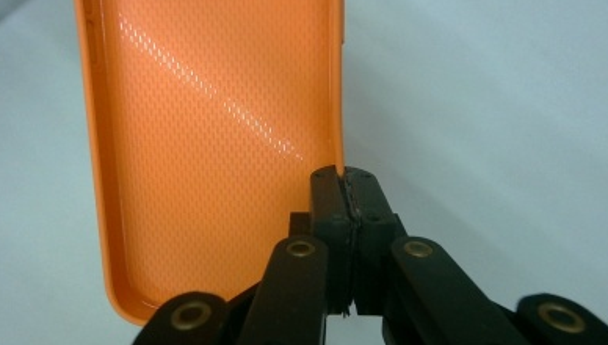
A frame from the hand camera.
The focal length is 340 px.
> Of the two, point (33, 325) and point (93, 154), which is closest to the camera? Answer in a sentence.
The closer one is point (93, 154).
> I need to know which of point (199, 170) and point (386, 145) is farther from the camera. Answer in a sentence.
Point (386, 145) sits farther back.
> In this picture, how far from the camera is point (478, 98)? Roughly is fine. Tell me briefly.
167 mm or so.
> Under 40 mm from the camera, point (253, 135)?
no
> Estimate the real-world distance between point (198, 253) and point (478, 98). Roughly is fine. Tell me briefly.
Somewhere around 149 mm.
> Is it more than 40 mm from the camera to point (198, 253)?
yes
